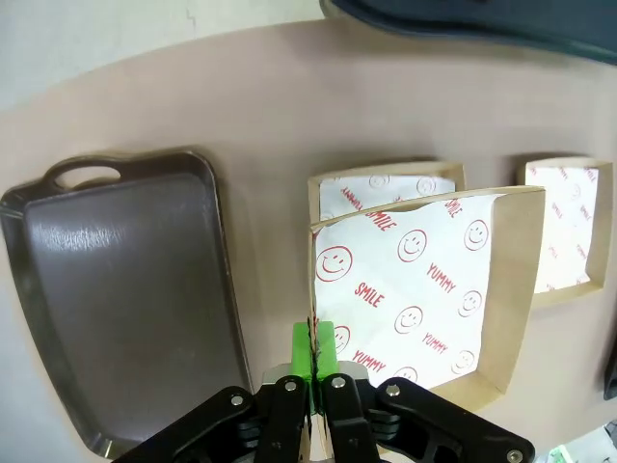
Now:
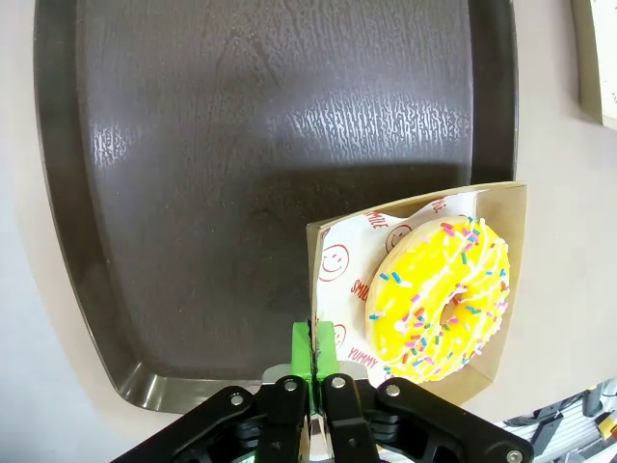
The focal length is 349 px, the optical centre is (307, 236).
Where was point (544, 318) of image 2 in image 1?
hidden
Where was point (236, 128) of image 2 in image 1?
[112, 337]
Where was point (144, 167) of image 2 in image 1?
[79, 347]
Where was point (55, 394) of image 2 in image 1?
[56, 444]
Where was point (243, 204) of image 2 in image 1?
[124, 370]
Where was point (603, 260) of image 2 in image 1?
hidden
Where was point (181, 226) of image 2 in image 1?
[101, 375]
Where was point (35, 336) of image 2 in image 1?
[42, 411]
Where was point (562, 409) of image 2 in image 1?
out of view
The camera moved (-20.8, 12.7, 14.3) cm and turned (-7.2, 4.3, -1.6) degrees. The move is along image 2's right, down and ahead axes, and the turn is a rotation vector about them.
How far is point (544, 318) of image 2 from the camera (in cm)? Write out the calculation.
Same point in image 1: hidden, so can't triangulate
Depth by eye ≈ 25.9 cm
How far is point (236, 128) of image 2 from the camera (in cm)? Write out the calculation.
Same point in image 1: (112, 337)
Lens distortion: too large to triangulate
Depth by eye ≈ 19.2 cm
